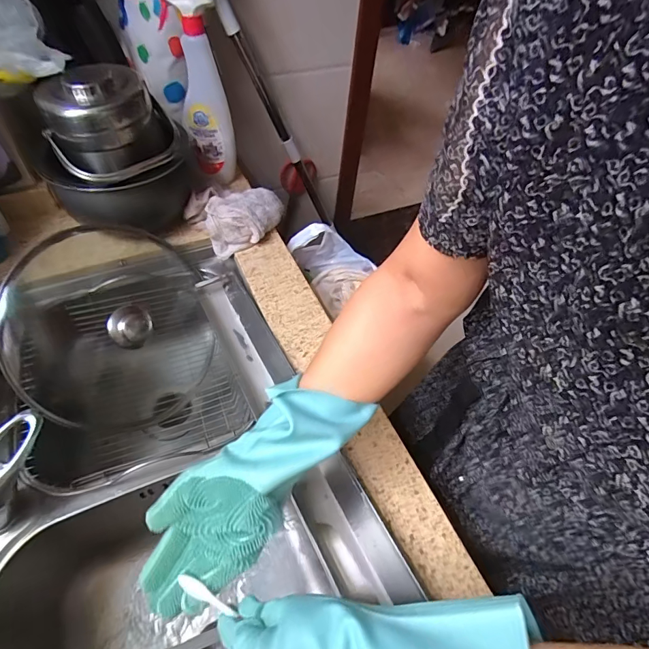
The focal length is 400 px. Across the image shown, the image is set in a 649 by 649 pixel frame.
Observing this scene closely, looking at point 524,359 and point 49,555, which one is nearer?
point 524,359

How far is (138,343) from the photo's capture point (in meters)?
0.574

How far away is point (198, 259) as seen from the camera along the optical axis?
0.706 m

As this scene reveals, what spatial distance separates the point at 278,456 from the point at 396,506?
17.5 cm

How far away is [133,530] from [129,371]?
276 mm

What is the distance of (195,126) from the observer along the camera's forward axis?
27.98 inches

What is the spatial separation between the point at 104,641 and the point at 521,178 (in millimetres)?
725

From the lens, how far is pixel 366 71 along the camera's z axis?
1168 mm

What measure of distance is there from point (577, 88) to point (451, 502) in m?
0.493

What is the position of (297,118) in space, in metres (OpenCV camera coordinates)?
(-0.078, -0.556, 1.100)

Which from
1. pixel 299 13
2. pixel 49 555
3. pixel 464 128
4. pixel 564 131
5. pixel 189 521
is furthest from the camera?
pixel 299 13

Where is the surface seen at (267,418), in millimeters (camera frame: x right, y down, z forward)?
(-55, 90, 373)

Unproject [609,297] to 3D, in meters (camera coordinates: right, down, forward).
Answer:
(0.132, -0.012, 0.193)

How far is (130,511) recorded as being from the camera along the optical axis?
0.553 m

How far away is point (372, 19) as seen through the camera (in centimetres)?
103.5

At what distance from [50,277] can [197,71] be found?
413 mm

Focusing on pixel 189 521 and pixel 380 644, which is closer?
pixel 380 644

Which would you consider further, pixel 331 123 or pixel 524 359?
pixel 331 123

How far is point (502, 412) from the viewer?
0.344 metres

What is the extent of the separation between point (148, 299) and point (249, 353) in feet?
0.759

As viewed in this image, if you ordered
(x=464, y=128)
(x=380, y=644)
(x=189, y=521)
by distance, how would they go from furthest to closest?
(x=189, y=521) → (x=380, y=644) → (x=464, y=128)

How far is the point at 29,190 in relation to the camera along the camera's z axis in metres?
0.681

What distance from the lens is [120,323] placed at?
0.557 metres
